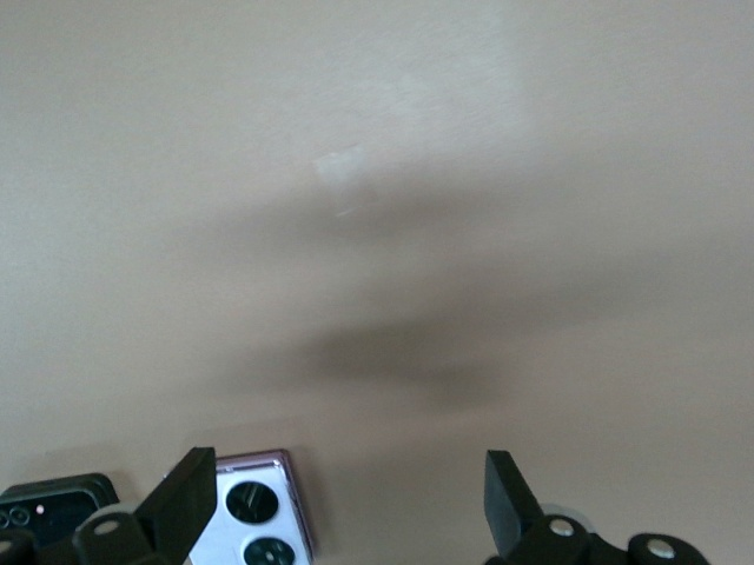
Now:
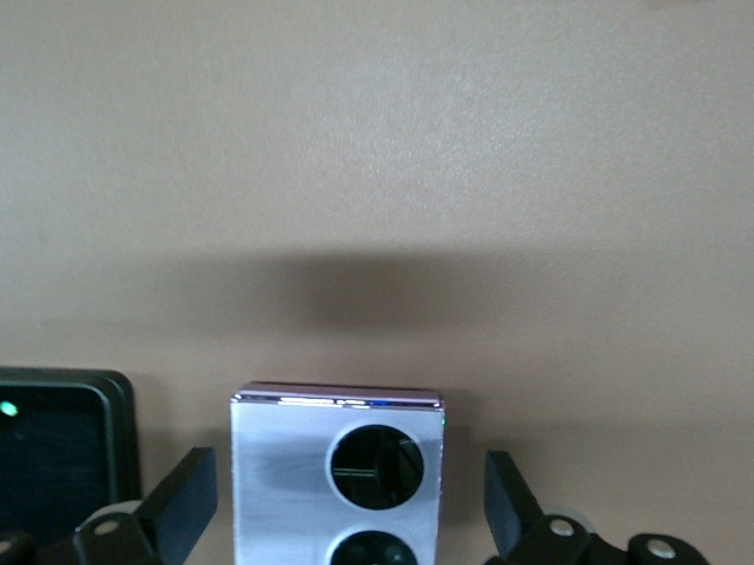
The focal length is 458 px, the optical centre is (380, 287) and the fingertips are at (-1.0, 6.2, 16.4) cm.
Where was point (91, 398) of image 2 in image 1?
[84, 498]
